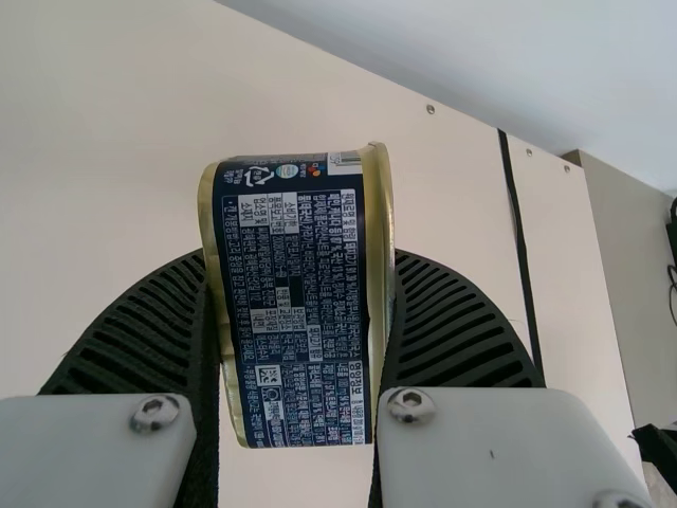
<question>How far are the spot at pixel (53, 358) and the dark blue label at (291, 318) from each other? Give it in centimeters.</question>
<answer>Best guess: 23.6 cm.</answer>
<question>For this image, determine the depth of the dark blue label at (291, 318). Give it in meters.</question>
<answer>Somewhere near 0.112 m.</answer>
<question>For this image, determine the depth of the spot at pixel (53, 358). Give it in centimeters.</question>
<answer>Maybe 26.5 cm.</answer>
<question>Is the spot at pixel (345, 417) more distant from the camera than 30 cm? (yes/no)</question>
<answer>no</answer>
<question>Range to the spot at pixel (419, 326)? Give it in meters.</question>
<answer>Roughly 0.096 m from the viewpoint.</answer>
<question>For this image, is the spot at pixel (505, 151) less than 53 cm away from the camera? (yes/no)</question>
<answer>no</answer>
